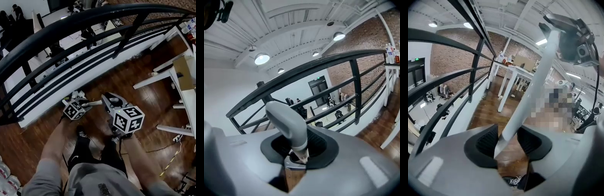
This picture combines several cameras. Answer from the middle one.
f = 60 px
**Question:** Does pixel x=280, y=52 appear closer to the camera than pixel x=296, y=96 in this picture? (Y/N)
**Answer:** Y

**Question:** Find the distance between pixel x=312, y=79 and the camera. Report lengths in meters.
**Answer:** 5.37 m

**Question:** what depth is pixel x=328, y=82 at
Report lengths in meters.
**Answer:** 5.75 m

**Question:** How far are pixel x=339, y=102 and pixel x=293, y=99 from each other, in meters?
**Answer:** 4.53 m

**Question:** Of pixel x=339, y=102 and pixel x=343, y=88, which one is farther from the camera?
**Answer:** pixel x=339, y=102

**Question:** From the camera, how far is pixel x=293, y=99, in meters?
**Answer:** 5.61 m

